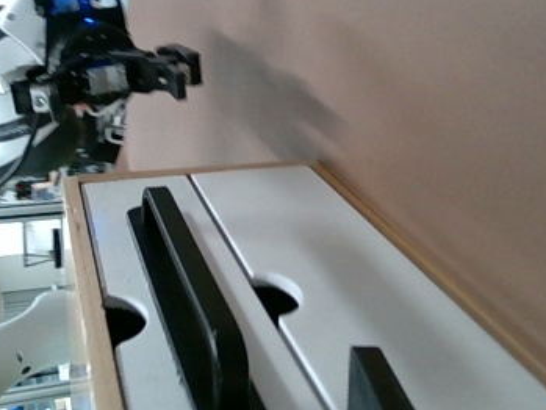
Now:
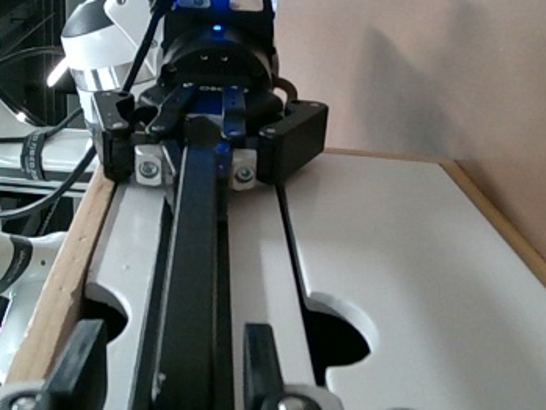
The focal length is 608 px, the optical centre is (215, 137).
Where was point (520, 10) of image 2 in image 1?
[349, 51]
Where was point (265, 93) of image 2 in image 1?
moved
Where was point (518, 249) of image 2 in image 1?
[371, 218]
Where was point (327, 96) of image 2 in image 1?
[195, 105]
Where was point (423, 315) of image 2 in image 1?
[325, 273]
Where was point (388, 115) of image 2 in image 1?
[256, 123]
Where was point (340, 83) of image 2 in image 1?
[206, 95]
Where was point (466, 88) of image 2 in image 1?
[318, 105]
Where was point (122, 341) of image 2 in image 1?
[148, 329]
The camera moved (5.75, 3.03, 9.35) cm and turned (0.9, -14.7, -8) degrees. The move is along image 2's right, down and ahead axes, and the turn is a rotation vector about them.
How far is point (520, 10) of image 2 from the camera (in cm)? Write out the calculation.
In image 1: (349, 51)
Lens distortion: small
Without the rotation = (349, 51) rotated by (-0.9, 14.7, 8) degrees = (537, 86)
Shift in y = 86 - 10 = 76 px
Pixels from centre = 86 - 137 = -51 px
Depth = (focal length × move down - pixels from centre × move ahead) / shift = (608 × 3.03 - (-51) × 9.35) / 76 = (1842.24 - (-476.85)) / 76 = 2319.09 / 76 = 30.5 cm
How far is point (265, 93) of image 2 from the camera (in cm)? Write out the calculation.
In image 1: it moved, so can't triangulate
Estimated depth ≈ 31.3 cm
